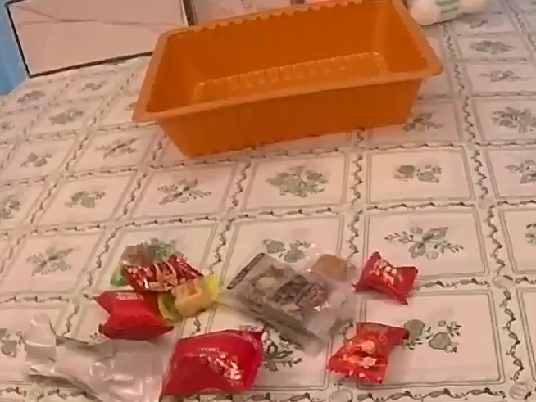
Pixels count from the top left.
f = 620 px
Getting the red candy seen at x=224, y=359 to the orange tray seen at x=329, y=49 means moving it which way on screen, right or left?
Answer:
Right.
Starting at the red candy in the picture, would you move down or up to reach the orange tray seen at x=329, y=49?
Answer:
Up.
Is the width of the red candy smaller than 6.4 cm? (Y/N)
Answer:
Y.
If the robot picked up the orange tray seen at x=329, y=49 and set it down at the red candy, would the object move farther from the camera or closer to the camera?
Answer:
Closer.
